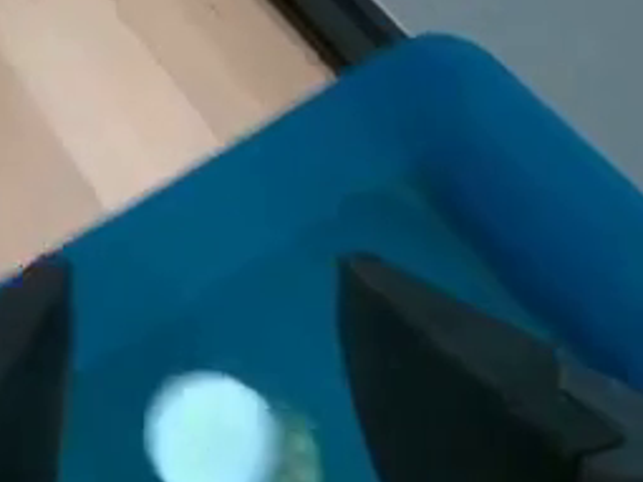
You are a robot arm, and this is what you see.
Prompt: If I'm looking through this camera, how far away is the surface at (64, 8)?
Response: 11.6 inches

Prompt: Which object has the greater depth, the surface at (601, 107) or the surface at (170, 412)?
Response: the surface at (601, 107)

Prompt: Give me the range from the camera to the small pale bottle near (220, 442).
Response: 9.2 inches

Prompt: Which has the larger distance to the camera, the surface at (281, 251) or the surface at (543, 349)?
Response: the surface at (281, 251)

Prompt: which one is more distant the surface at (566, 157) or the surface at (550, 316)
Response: the surface at (550, 316)

